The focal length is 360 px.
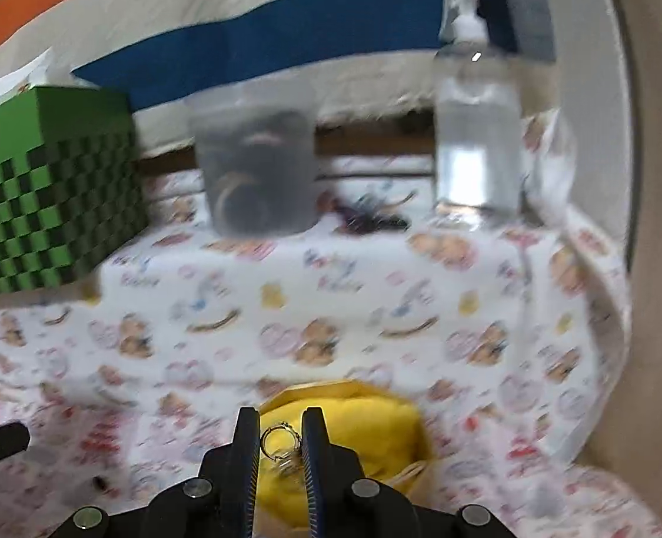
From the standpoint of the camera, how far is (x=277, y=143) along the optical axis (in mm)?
218

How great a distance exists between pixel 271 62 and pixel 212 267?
7.15 inches

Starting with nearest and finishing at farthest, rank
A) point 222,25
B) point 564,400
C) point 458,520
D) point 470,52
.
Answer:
point 458,520
point 470,52
point 222,25
point 564,400

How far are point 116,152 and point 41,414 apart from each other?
24.8 centimetres

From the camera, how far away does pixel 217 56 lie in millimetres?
263

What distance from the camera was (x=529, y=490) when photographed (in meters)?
0.20

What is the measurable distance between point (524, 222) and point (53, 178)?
0.33 m

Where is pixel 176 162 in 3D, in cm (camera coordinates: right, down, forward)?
(-13.8, -10.3, 30.4)

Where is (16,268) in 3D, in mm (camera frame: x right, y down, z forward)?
(-211, -10, 177)

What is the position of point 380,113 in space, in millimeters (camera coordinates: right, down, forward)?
(43, -126, 273)

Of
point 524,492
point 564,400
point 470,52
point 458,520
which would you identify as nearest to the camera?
point 458,520

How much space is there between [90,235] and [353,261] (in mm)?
177

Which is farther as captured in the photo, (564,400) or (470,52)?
(564,400)

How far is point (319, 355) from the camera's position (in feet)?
0.80

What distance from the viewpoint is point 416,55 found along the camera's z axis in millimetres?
257

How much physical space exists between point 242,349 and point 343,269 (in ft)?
0.29

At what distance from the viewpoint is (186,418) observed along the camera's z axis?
0.25m

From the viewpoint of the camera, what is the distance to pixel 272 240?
23.1cm

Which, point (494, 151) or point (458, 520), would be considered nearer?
point (458, 520)

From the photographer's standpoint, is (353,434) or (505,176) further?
(505,176)

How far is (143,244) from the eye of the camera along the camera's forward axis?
9.68 inches

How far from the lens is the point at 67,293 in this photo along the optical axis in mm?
210

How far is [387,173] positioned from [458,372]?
7.17 inches
